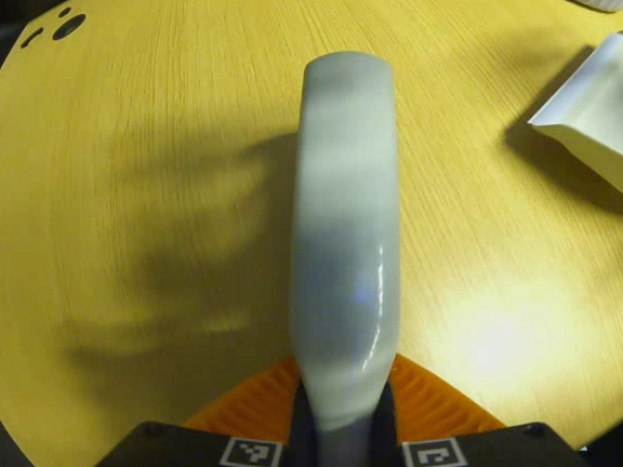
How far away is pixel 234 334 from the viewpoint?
0.622 ft

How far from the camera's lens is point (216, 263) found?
20.0 centimetres

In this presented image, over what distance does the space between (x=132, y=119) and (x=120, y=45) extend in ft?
0.39

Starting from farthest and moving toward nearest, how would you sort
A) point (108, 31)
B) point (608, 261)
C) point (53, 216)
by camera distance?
point (108, 31) → point (53, 216) → point (608, 261)

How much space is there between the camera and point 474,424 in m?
0.08

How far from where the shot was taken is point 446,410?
0.305 feet

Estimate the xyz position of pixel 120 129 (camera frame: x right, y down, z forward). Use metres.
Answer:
(-0.151, -0.087, 0.229)

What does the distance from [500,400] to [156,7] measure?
489mm

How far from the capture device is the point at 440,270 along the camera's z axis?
18.8 centimetres

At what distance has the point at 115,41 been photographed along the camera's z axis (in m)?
0.26

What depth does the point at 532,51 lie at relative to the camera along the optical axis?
211mm

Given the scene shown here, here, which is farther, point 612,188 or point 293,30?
point 293,30

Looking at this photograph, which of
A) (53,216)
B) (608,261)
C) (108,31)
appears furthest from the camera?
(108,31)

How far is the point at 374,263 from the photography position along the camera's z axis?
0.10 metres

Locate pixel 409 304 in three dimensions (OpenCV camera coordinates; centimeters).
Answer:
(5.4, 4.6, 18.6)

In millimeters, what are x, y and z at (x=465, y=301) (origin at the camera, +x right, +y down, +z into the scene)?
(87, 46, 182)

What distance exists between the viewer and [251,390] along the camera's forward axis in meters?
0.11

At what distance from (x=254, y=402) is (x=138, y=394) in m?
0.14

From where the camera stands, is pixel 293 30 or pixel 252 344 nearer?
pixel 252 344

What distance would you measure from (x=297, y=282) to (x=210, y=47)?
0.813ft

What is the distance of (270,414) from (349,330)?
0.04m

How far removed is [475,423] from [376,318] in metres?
0.05

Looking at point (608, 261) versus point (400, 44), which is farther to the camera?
point (400, 44)
